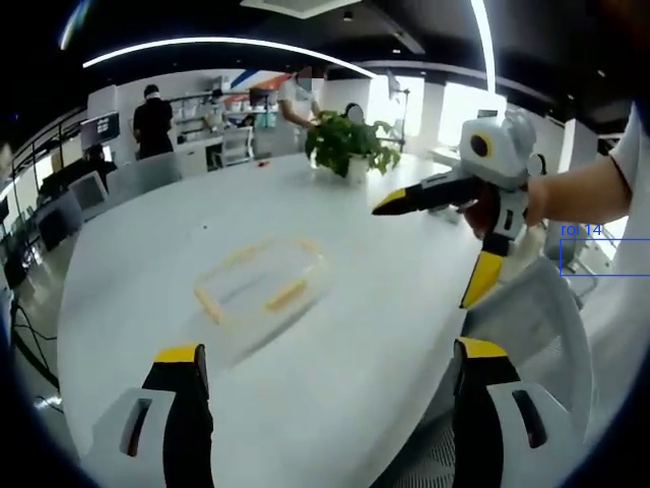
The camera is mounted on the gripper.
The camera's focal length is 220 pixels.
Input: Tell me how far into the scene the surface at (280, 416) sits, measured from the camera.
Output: 17.9 cm
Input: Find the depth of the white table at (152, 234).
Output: 45.3 cm
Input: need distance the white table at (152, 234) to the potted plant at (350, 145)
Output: 70.9 cm
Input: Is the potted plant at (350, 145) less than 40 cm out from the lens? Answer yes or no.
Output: no
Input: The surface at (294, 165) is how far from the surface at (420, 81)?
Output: 528.8 cm
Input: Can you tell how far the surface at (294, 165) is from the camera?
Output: 108.6 cm
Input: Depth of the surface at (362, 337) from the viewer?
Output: 28.1 cm
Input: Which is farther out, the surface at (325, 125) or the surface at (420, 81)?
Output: the surface at (420, 81)
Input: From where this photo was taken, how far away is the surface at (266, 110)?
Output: 353.7 cm
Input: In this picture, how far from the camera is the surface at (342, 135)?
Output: 69.5 cm
